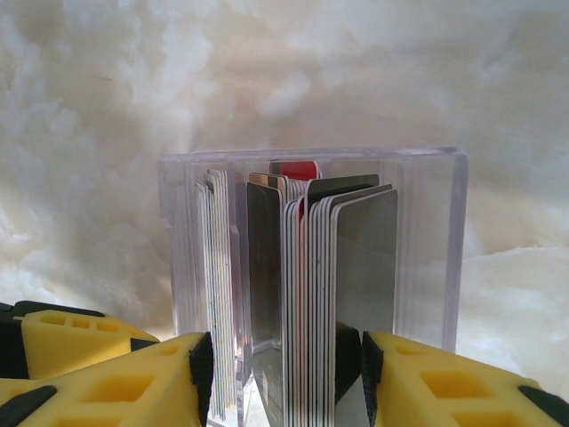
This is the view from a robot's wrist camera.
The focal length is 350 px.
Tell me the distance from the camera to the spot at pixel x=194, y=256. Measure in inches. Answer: 7.2 inches
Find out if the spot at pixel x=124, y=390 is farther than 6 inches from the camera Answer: Nope
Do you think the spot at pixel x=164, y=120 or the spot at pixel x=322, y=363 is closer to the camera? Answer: The spot at pixel x=322, y=363
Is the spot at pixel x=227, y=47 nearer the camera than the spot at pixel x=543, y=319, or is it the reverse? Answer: The spot at pixel x=543, y=319
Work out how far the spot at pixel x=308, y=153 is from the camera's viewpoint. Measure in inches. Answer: 6.1 inches
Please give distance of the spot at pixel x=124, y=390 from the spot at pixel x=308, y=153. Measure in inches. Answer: 4.5 inches
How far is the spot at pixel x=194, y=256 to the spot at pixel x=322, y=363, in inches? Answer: 4.4 inches
